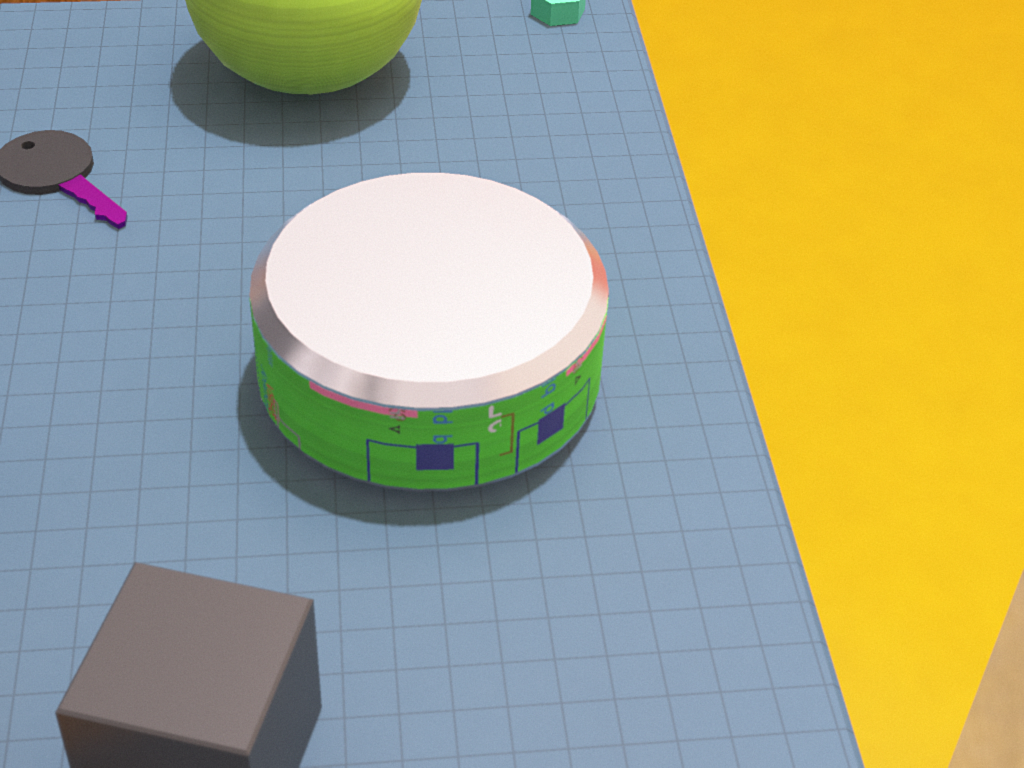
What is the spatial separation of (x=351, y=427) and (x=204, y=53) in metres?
0.195

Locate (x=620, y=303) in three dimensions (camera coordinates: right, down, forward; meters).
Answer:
(0.029, -0.021, 0.437)

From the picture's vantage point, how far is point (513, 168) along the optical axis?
1.571 feet

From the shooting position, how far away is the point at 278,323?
375 millimetres

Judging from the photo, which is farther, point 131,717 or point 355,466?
point 355,466

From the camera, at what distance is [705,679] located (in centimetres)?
34.9

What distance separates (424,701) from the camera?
1.124 ft

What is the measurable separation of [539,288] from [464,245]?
0.077 feet

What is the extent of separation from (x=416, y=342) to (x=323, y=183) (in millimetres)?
115

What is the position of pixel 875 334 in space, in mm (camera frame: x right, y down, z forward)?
(358, -49, 1628)

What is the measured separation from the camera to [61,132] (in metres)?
0.479

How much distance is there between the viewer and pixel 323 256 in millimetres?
392

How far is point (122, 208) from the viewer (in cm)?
45.5

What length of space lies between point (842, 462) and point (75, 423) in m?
1.174

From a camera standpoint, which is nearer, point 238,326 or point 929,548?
point 238,326

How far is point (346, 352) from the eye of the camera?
1.206 feet

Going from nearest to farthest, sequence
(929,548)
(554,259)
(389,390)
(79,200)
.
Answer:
(389,390)
(554,259)
(79,200)
(929,548)
